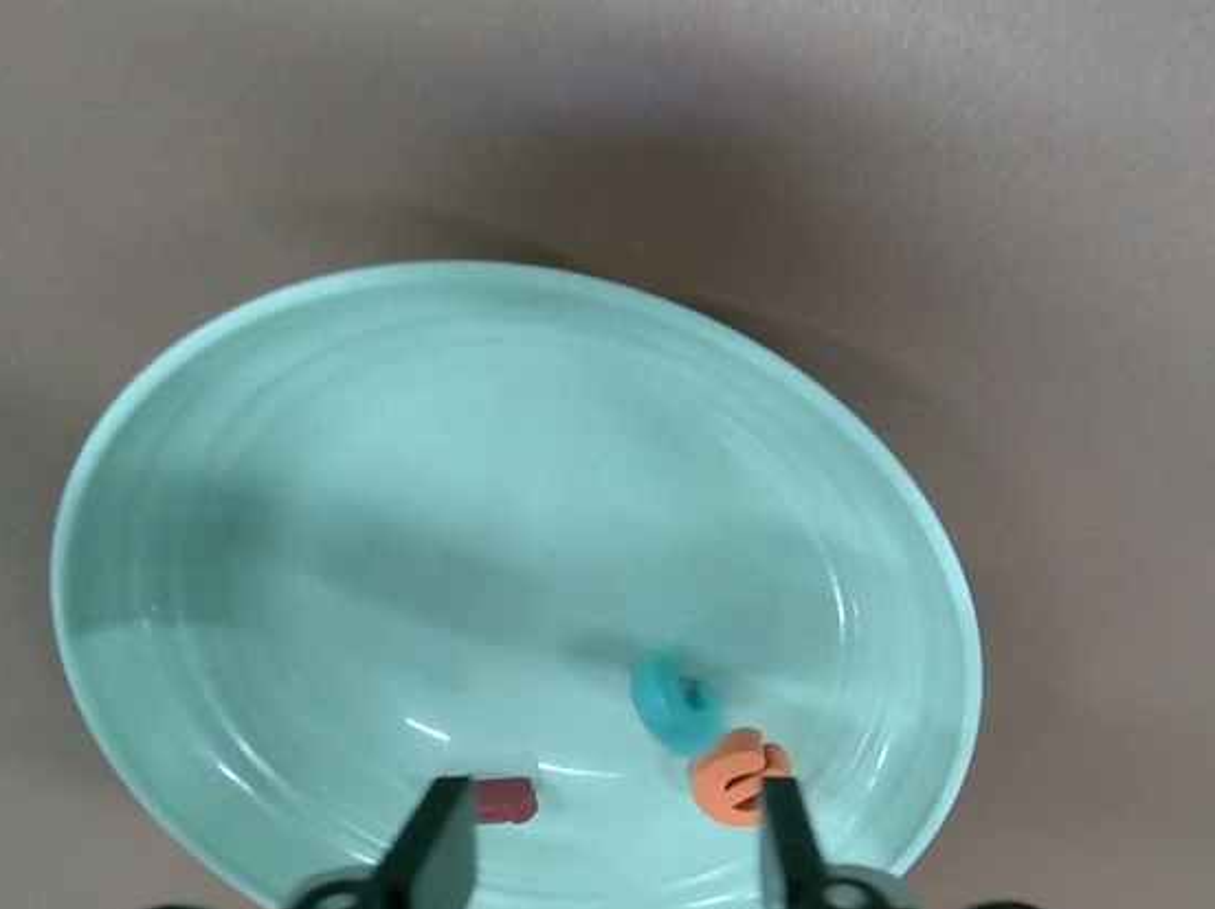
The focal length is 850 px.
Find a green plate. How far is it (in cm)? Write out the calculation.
Position in the image: (357, 512)
Edge pixels: (84, 446), (951, 803)
Apparent size = √((951 - 84)² + (803 - 446)²) = 938 px
True size ≈ 19.1 cm
Distance = focal length · true size / apparent size = 850 · 19.1 / 938 = 17.3 cm
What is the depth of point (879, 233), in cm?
15.8
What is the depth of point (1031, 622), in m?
0.20
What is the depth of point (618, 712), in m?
0.21
